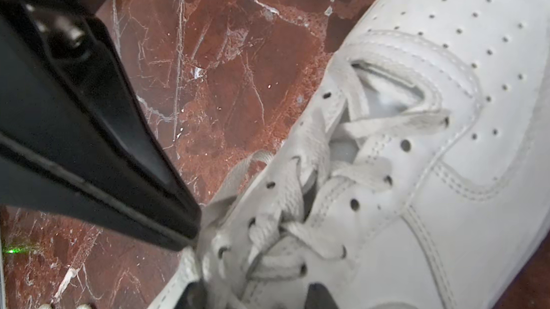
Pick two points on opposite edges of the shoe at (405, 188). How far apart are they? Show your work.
Real size ≈ 9.0 cm
Endpoints: (300, 118), (522, 266)
Apparent size = √((522 - 300)² + (266 - 118)²) = 267 px
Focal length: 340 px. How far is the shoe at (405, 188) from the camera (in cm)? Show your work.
Distance from the camera = focal length · real size / apparent size = 340 · 9.0 / 267 = 11.5 cm
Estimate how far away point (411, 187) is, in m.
0.108
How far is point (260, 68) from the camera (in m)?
0.250
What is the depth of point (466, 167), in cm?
10.9
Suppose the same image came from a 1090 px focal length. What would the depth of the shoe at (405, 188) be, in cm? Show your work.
Distance from the camera = focal length · real size / apparent size = 1090 · 9.0 / 267 = 36.7 cm
